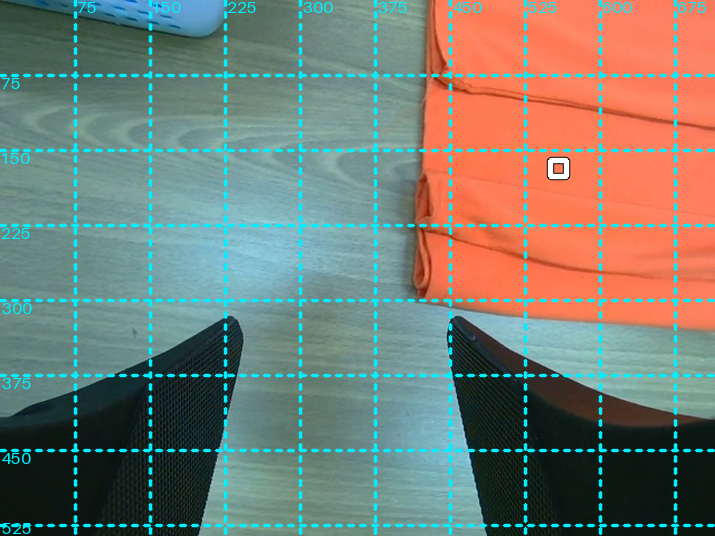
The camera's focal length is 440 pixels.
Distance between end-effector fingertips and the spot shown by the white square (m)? 0.192
